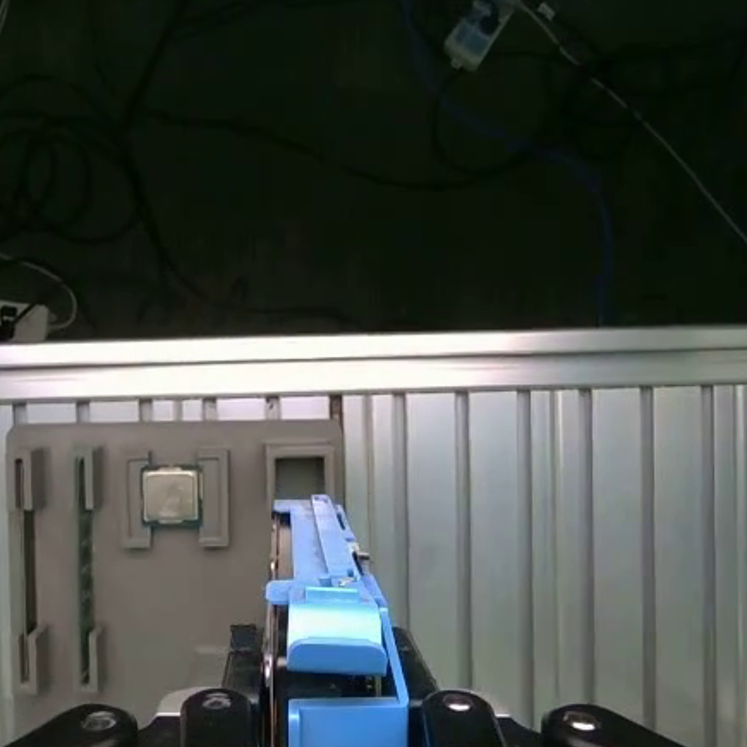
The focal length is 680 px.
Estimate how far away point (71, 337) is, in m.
1.261
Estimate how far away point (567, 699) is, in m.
0.435
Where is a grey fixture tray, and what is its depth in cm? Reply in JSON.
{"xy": [60, 574], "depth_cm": 41.8}
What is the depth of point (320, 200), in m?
1.267
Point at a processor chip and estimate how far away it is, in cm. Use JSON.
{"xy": [169, 495], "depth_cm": 40.8}
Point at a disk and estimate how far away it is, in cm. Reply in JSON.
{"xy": [327, 596], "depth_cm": 13.8}
